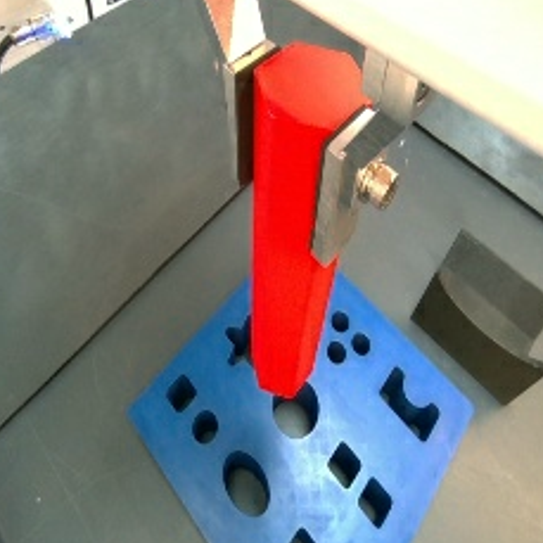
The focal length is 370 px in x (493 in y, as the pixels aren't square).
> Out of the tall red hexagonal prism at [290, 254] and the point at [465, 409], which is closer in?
tall red hexagonal prism at [290, 254]
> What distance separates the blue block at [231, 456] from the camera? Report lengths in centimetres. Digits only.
32
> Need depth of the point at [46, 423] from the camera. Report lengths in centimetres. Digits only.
36
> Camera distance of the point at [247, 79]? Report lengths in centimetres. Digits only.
13
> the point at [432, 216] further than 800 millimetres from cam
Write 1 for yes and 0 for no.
0
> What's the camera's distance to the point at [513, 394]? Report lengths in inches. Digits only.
15
